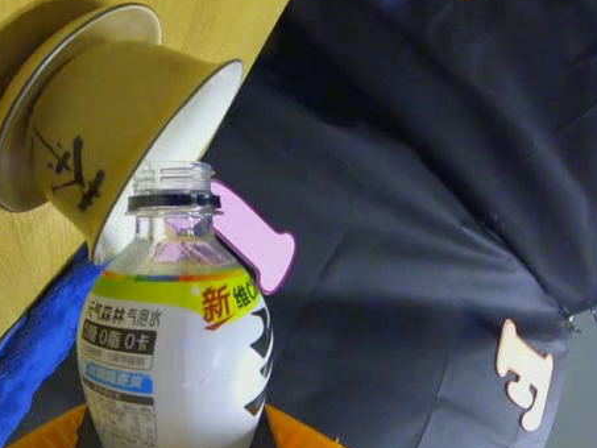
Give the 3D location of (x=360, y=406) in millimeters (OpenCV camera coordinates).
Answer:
(143, 397, 748)

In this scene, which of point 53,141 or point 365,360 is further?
point 365,360

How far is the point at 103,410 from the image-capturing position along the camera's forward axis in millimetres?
98

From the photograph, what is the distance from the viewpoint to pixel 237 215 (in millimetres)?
831

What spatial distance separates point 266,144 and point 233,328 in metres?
0.830

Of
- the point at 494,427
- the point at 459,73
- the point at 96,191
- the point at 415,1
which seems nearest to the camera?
the point at 96,191

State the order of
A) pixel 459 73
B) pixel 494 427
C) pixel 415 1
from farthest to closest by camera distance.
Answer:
pixel 494 427 > pixel 459 73 > pixel 415 1

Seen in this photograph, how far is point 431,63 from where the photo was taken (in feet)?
2.600

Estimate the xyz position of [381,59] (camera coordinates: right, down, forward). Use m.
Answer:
(0.196, -0.384, 0.818)

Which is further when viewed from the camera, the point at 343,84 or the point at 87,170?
the point at 343,84

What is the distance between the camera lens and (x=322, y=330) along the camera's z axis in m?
0.827

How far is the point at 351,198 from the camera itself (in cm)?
97.5

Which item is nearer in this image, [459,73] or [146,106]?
[146,106]

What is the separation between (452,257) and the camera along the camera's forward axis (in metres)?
1.085

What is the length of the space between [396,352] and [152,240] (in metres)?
0.859

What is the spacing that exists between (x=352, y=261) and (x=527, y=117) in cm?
55.6

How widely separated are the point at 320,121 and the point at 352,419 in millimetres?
712

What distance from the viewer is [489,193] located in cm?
102.9

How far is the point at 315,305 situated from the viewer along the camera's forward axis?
0.858 metres

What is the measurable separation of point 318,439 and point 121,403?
62 millimetres

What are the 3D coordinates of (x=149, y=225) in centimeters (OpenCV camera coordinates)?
(-4.3, 0.1, 11.5)

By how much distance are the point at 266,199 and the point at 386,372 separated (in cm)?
49.4

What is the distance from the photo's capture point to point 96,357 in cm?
9.8
